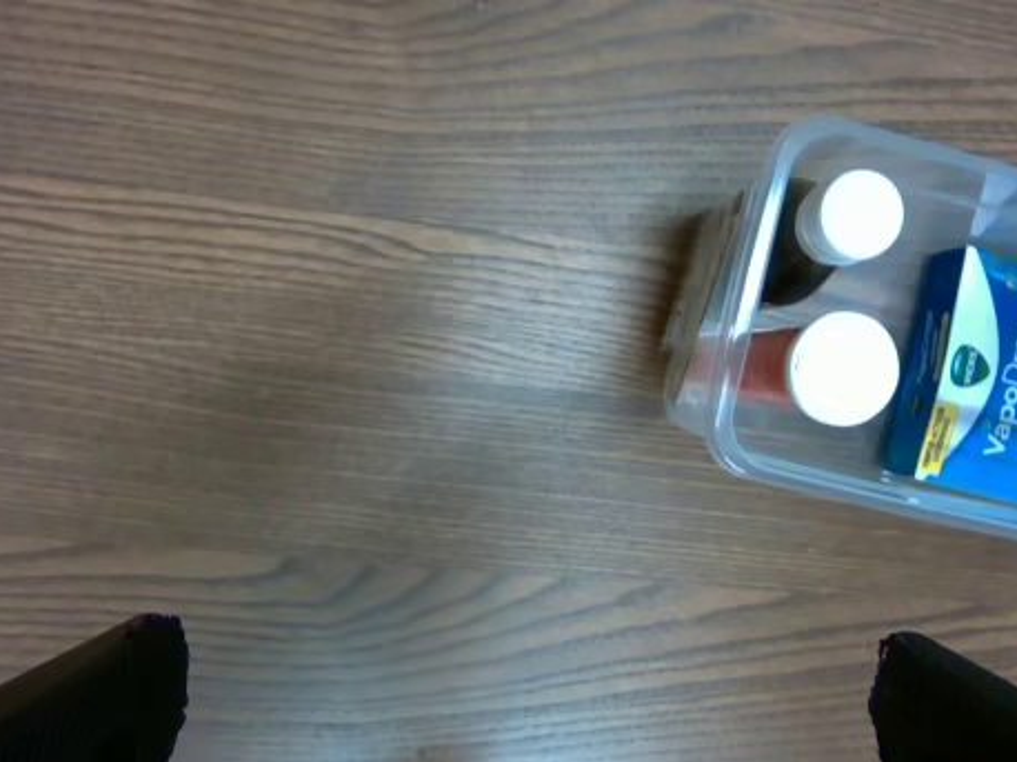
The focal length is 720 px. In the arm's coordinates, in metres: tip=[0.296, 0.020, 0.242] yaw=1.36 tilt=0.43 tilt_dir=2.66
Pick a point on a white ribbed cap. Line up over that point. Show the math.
White ribbed cap: pixel (842, 369)
Spot straight below the gripper: (460, 449)
Gap right in the image ≈ 0.108 m
Gap up in the image ≈ 0.039 m
Image right, in the arm's axes = (cos(yaw), sin(yaw)) = (cos(1.36), sin(1.36)) = (0.209, 0.978)
Image up, in the arm's axes = (-sin(yaw), cos(yaw)) = (-0.978, 0.209)
Move = gap right × image right + gap up × image up = 0.108 × (0.209, 0.978) + 0.039 × (-0.978, 0.209) = (-0.016, 0.114) m
Target = tip + move = (0.296, 0.020) + (-0.016, 0.114) = (0.280, 0.134) m
Distance to move = √((-0.016)² + 0.114²) = 0.115 m
Lined up to begin with (within 0.02 m)? 0.115 ≥ 0.02, so no
